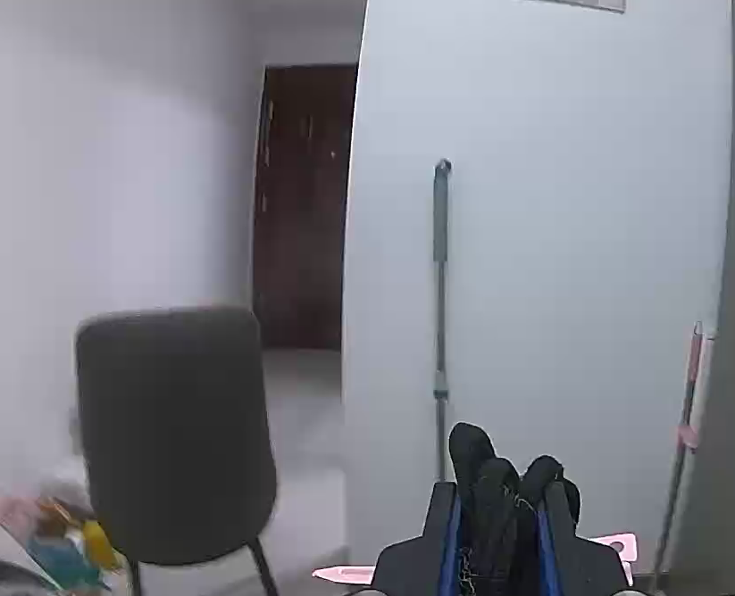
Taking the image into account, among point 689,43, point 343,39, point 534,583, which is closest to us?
point 534,583

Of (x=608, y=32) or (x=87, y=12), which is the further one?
(x=87, y=12)

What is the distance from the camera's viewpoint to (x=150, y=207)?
2.73 meters

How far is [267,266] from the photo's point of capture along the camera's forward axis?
4201 millimetres

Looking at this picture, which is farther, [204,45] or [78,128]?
[204,45]

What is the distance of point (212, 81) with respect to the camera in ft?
10.58

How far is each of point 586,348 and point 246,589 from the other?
50.61 inches

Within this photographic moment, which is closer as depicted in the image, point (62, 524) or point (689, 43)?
point (689, 43)

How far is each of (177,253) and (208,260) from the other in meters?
0.43

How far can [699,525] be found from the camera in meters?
1.17

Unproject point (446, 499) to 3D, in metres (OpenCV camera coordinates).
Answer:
(0.016, 0.043, 0.110)

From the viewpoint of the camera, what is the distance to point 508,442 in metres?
1.36

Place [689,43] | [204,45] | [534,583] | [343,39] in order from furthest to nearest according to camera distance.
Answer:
1. [343,39]
2. [204,45]
3. [689,43]
4. [534,583]

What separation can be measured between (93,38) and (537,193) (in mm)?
1980

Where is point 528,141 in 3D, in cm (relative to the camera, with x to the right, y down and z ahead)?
(37.4, -38.8, 125.8)

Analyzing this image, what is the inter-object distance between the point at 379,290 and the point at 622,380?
2.181ft

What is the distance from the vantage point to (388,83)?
50.90 inches

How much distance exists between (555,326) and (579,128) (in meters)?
0.50

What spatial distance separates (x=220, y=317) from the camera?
95.5 cm

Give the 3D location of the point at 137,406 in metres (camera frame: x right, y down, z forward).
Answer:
(-0.420, 0.178, 0.910)

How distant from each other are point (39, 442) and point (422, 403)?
1560mm

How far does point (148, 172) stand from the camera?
2.66 m

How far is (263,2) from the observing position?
3.37 m
